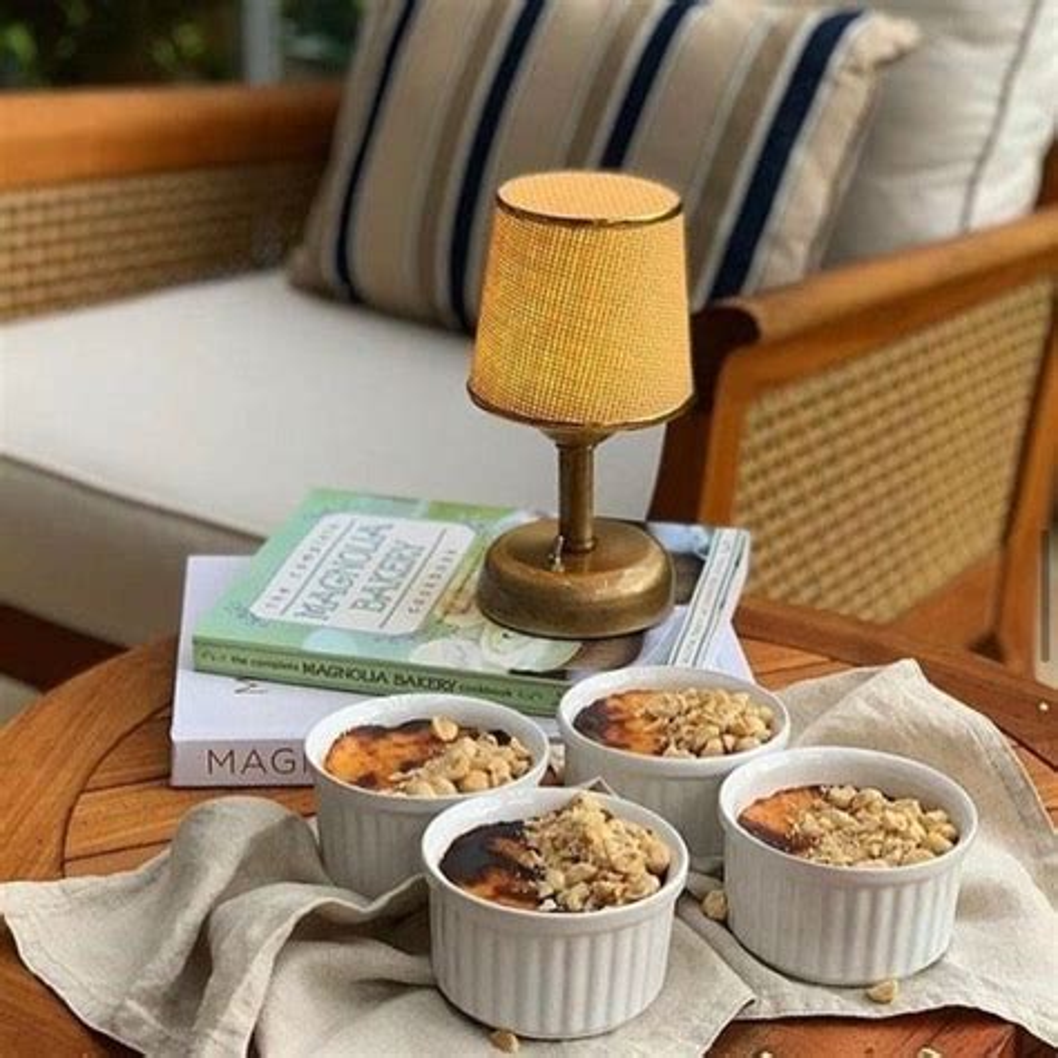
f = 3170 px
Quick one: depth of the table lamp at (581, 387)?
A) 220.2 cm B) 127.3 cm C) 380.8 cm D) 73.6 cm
B) 127.3 cm
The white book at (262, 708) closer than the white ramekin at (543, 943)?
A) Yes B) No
B) No
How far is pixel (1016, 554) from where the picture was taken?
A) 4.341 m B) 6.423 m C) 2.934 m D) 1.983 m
D) 1.983 m
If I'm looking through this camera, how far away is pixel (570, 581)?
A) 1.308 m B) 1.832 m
A) 1.308 m
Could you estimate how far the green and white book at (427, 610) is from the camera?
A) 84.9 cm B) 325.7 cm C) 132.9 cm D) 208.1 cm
C) 132.9 cm
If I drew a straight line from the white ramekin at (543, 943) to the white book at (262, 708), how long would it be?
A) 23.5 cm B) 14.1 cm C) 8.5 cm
A) 23.5 cm
